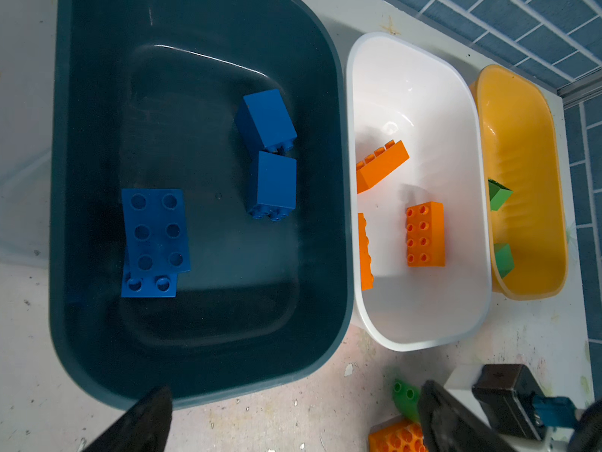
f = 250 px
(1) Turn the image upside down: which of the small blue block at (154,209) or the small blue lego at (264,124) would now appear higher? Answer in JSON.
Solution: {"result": "the small blue block"}
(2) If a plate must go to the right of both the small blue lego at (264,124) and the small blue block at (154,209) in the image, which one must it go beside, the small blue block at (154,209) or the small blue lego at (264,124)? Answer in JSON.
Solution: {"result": "the small blue lego"}
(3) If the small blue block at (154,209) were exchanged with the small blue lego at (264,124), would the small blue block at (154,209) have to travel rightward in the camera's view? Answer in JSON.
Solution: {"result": "yes"}
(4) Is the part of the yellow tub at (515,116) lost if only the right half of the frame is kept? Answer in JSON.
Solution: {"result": "no"}
